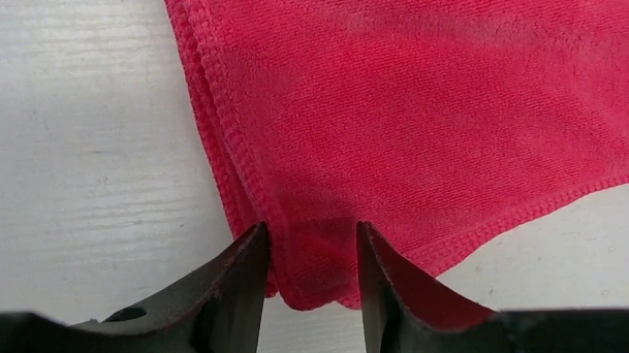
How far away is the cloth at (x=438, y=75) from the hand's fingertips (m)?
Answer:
0.078
